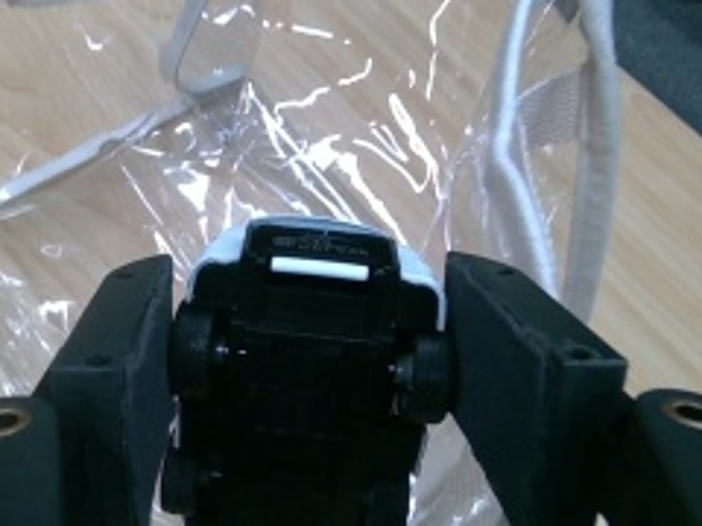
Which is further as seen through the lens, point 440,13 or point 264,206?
point 440,13

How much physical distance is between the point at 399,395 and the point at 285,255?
0.088ft

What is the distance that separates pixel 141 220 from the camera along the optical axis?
30.7cm

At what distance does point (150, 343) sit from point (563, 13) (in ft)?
0.51

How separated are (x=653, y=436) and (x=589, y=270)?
170 millimetres

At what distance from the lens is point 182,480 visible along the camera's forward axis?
0.10 metres

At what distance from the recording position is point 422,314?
0.10 meters

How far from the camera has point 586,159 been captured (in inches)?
8.06

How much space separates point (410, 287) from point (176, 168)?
0.834 ft

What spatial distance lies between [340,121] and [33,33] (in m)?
0.19

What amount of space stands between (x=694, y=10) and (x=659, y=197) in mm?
1441

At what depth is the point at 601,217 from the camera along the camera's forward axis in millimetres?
215

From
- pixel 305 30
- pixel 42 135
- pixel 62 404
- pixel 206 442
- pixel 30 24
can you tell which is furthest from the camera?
pixel 305 30

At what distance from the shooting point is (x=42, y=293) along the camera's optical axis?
0.28 metres

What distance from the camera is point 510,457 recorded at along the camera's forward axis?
0.08 metres

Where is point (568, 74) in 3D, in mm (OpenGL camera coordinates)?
(60, 53, -189)

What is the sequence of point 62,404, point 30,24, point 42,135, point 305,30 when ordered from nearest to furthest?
point 62,404 < point 42,135 < point 30,24 < point 305,30

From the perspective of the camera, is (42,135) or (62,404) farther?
(42,135)

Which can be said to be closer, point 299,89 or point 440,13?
point 299,89

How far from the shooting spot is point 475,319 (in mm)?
93

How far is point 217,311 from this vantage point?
96 mm

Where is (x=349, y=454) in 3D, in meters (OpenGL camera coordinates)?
(-0.001, -0.029, -0.098)

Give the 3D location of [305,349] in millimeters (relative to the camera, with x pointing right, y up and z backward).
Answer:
(-7, -12, -92)
